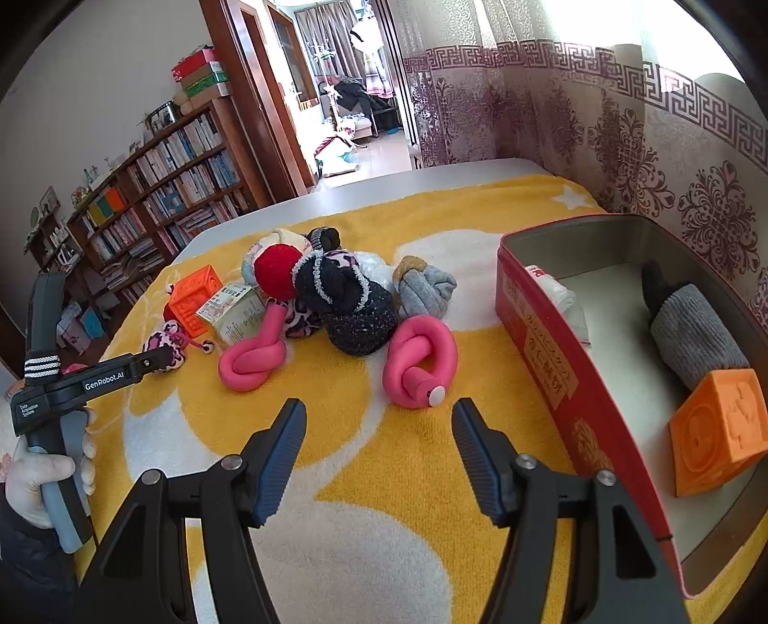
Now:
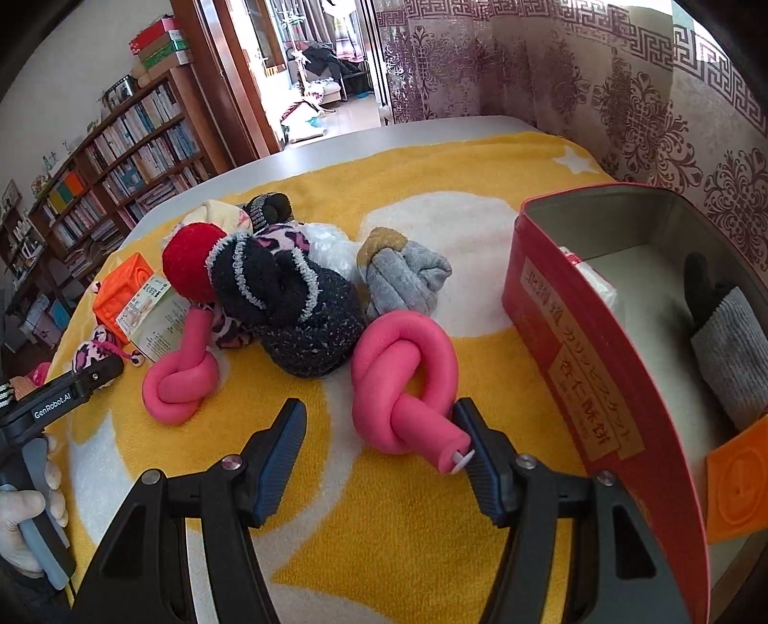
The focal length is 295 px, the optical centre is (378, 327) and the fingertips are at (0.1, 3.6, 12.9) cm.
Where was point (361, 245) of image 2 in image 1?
[395, 267]
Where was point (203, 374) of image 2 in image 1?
[276, 351]
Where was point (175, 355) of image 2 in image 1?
[253, 339]
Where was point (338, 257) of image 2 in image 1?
[378, 275]
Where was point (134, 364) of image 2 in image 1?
[204, 351]
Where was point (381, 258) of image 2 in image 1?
[409, 275]
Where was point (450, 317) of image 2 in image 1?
[456, 317]
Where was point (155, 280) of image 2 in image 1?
[233, 285]
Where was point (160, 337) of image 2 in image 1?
[237, 327]
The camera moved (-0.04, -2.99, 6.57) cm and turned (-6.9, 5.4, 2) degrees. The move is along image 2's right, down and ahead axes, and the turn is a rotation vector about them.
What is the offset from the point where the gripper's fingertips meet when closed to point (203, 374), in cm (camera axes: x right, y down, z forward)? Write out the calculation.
Match in image 1: (276, 351)
Lens distortion: too large to triangulate
Depth: about 13.8 cm
Right of the camera: about -9.5 cm
Down from the camera: about 2.5 cm
From the fingertips = (right, down, depth) - fingertips = (-9.5, 2.5, 13.8) - (0.1, 3.6, 12.9) = (-9.6, -1.1, 0.9) cm
Between the fingers? no
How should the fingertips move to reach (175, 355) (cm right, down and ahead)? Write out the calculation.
Match in image 1: (253, 339)
Lens distortion: too large to triangulate
Depth: about 15.2 cm
Right of the camera: about -12.7 cm
Down from the camera: about 1.7 cm
From the fingertips = (right, down, depth) - fingertips = (-12.7, 1.7, 15.2) - (0.1, 3.6, 12.9) = (-12.8, -1.9, 2.3) cm
Between the fingers? no
